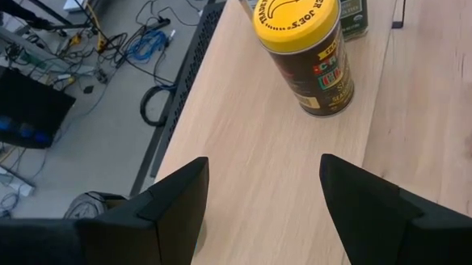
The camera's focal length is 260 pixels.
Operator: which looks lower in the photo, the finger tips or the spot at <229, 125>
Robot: The finger tips
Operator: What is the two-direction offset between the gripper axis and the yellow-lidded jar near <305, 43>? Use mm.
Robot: Right: 23 mm / up: 47 mm
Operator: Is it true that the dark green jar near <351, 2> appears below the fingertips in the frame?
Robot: No
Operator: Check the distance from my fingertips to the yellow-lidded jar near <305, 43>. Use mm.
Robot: Approximately 73 mm
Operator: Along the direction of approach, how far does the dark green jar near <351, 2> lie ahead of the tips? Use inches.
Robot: Approximately 4.8 in
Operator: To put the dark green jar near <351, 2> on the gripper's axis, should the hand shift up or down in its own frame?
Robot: Up
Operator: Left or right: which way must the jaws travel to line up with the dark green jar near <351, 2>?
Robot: Right
